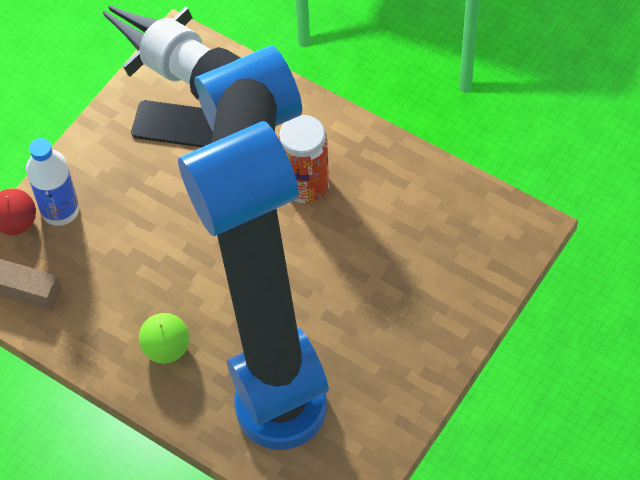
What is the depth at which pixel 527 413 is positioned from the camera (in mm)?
3184

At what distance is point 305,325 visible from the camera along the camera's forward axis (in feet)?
7.559

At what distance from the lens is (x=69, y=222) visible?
2401 mm

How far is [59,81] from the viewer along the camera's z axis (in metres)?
3.620

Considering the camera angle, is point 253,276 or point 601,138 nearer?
point 253,276

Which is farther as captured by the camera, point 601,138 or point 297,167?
point 601,138

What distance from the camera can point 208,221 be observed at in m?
1.793

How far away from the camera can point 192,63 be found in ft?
6.727

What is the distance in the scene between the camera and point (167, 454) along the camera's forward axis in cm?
316.2

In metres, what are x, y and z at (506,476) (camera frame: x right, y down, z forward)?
(0.359, 0.455, 3.119)

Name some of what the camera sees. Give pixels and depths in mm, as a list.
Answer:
- jar (307, 156): 2297 mm
- bottle (51, 184): 2303 mm

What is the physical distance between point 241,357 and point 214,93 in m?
0.366

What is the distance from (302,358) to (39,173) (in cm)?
48.2

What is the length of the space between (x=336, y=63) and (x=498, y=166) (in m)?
0.444

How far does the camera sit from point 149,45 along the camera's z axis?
208.4 cm

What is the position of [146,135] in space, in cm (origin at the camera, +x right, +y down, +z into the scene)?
(-26.4, -15.9, 246.5)

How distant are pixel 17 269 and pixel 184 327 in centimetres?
26.5
